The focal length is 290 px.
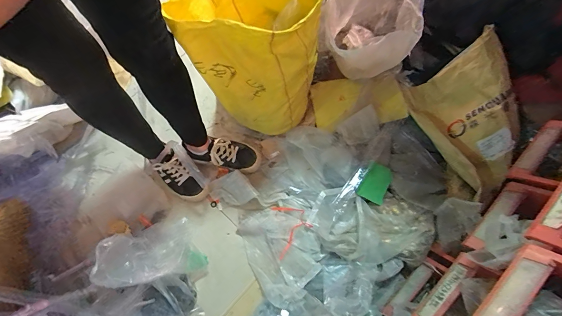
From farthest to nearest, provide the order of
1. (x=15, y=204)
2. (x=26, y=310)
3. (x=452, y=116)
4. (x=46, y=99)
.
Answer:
(x=46, y=99), (x=452, y=116), (x=15, y=204), (x=26, y=310)

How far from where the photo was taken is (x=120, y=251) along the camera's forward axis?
0.81m

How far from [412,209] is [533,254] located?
16.75 inches

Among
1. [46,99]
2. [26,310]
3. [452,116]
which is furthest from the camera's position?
[46,99]

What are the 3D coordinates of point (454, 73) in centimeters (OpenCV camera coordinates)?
(53.7, -26.2, 89.3)

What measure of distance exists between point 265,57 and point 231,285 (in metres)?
0.67

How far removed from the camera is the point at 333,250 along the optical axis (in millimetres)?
878

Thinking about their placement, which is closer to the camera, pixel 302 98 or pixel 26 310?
pixel 26 310

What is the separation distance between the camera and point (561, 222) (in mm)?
483

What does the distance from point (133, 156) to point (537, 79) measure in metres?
1.41

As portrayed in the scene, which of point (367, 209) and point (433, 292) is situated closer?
point (433, 292)

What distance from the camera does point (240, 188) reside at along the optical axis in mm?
925

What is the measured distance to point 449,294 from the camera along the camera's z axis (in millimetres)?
635

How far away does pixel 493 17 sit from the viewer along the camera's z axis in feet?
2.87

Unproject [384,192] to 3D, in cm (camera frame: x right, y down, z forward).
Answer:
(32.3, 11.0, 90.4)

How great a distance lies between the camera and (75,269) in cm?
89.1

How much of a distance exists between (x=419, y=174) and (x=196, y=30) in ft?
2.58

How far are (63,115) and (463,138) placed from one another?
1.28 metres

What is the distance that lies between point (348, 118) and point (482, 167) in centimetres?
42.7

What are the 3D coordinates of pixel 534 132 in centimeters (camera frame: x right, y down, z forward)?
(74.5, -7.6, 84.8)

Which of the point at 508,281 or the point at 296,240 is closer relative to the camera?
the point at 508,281

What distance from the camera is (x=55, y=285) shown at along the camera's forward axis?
0.85m

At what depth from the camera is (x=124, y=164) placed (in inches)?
39.70
